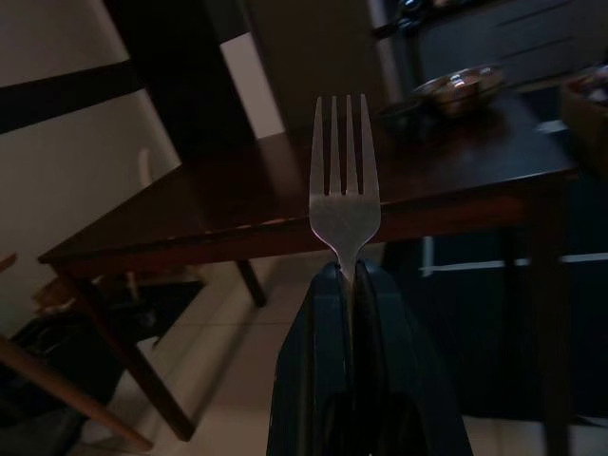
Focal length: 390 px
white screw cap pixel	Not visible.
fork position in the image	column 343, row 204
